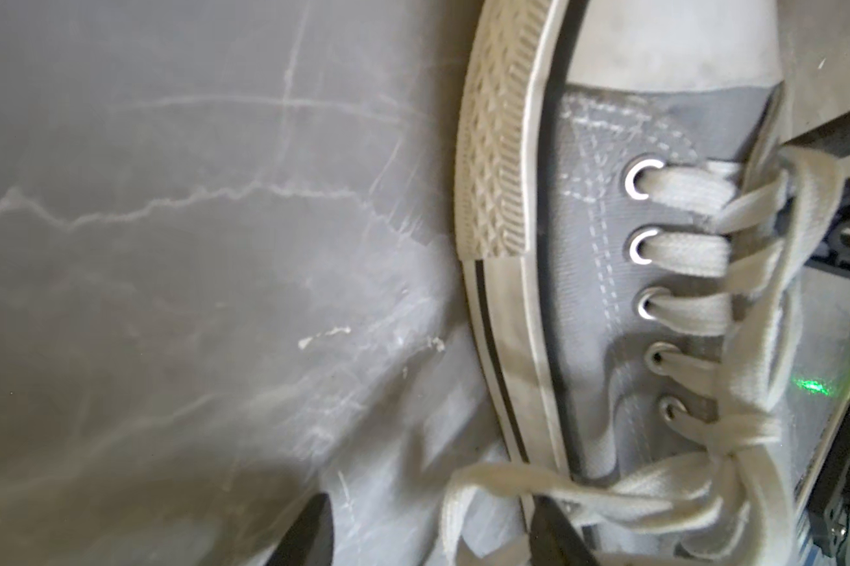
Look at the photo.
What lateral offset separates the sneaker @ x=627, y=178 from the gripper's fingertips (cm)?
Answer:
right: 4.3
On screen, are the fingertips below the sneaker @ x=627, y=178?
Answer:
yes
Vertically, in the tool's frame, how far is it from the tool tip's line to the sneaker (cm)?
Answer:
up: 6.3
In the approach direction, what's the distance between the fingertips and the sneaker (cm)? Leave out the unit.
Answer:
2.9
